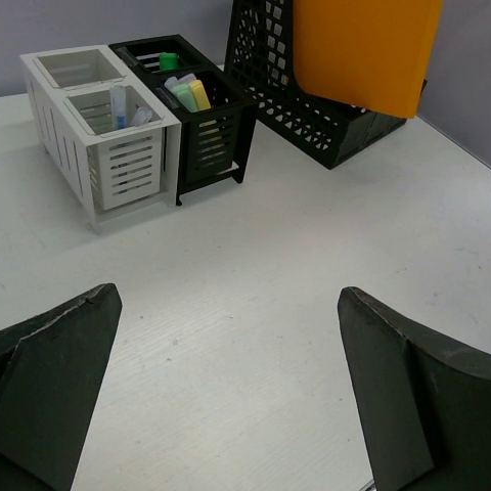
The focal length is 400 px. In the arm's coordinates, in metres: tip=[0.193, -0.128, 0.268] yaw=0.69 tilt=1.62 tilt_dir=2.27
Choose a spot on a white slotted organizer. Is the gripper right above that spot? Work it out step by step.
White slotted organizer: pixel (119, 171)
Spot straight below the gripper: (183, 470)
Error right in the image ≈ -0.106 m
Error up in the image ≈ 0.271 m
Image right, in the arm's axes = (cos(yaw), sin(yaw)) = (cos(0.69), sin(0.69)) = (0.771, 0.637)
Image up, in the arm's axes = (-sin(yaw), cos(yaw)) = (-0.637, 0.771)
Move = error right · image right + error up · image up = -0.106 · (0.771, 0.637) + 0.271 · (-0.637, 0.771) = (-0.254, 0.141) m
New position = tip + move = (0.193, -0.128) + (-0.254, 0.141) = (-0.061, 0.013) m
Distance to move = √((-0.254)² + 0.141²) = 0.291 m
Lined up (within 0.02 m)? 0.291 ≥ 0.02, so no
